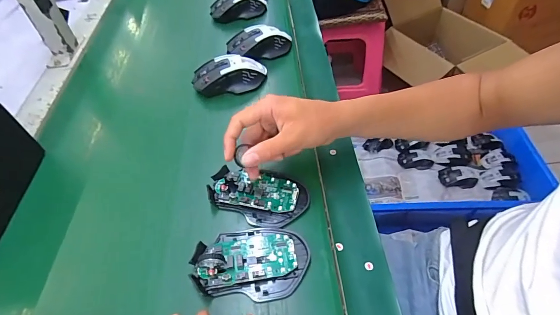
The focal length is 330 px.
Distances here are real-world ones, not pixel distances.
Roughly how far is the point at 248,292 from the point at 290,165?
0.167m

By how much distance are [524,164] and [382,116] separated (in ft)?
2.760

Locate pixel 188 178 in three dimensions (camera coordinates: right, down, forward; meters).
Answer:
(-0.155, 0.035, 0.566)

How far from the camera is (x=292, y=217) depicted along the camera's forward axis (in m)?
0.375

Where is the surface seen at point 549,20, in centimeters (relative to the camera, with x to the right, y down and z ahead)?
(120.4, -61.3, 149.2)

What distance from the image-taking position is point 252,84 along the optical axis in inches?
20.70

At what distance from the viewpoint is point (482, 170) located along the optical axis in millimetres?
1026

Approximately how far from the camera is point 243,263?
0.336 metres

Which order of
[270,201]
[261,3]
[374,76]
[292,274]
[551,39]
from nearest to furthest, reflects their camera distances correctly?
[292,274] → [270,201] → [261,3] → [374,76] → [551,39]

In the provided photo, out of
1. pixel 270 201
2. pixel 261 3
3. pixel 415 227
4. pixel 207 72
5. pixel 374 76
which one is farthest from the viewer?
pixel 374 76

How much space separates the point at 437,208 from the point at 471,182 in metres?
0.202

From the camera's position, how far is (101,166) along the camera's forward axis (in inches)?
20.01

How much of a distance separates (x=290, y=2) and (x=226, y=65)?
0.326m

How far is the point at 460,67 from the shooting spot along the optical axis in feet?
4.123

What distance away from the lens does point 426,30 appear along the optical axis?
1.528 m

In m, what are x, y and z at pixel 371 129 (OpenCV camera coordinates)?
(0.108, -0.033, 0.394)

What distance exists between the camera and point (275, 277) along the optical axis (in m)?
0.331

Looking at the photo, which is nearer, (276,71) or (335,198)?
(335,198)

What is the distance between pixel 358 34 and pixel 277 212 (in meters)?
1.006

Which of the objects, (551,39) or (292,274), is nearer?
(292,274)

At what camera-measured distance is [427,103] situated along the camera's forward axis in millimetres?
397

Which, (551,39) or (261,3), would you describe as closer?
(261,3)

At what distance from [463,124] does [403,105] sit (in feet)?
0.309
